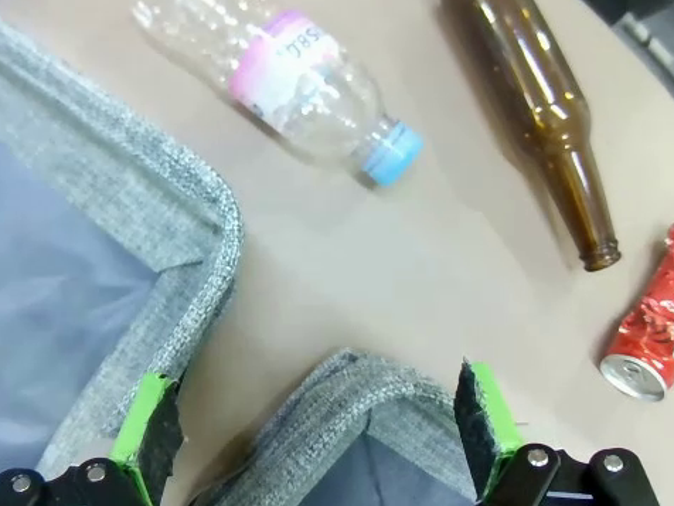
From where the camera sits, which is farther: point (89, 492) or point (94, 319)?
point (94, 319)

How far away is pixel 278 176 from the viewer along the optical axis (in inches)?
10.68

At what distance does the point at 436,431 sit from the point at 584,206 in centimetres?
15.0

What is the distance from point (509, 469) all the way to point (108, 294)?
0.208 meters

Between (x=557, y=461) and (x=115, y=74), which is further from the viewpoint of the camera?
(x=115, y=74)

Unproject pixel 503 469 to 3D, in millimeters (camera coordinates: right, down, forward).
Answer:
(37, 47, 101)

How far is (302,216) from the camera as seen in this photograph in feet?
0.893

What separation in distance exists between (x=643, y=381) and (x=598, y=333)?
4.6cm

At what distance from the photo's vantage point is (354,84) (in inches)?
9.22

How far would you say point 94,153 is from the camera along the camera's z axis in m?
0.230

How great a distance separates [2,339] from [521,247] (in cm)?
29.7

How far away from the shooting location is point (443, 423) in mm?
248

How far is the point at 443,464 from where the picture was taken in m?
0.258

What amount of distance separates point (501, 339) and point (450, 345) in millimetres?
34

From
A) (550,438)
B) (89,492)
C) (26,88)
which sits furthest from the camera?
(550,438)

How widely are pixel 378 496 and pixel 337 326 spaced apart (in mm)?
96

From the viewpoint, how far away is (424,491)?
260 millimetres

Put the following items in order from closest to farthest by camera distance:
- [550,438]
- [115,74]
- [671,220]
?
[115,74] → [550,438] → [671,220]

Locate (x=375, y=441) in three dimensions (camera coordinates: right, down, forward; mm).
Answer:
(21, 97, 254)

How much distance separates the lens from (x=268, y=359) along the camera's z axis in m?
0.261

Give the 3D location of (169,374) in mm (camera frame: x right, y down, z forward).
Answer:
(-53, 39, 156)

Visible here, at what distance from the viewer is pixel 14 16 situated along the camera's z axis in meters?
0.246

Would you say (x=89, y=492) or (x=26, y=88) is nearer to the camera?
(x=89, y=492)
